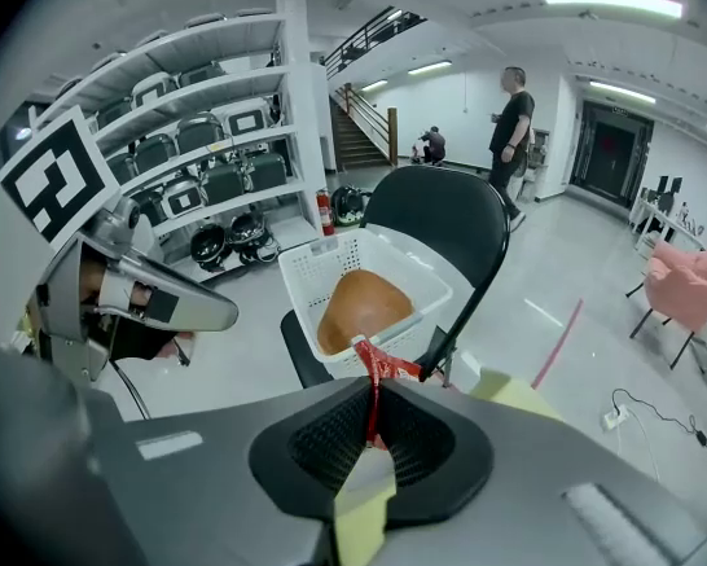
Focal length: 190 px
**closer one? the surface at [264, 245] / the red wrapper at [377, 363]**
red wrapper at [377, 363]

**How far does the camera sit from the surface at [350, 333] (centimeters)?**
51.8

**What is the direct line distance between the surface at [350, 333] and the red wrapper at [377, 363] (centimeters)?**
42.1

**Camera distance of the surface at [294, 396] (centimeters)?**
8.1

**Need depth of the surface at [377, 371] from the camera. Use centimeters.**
10.5

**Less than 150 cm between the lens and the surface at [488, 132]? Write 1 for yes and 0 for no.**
0

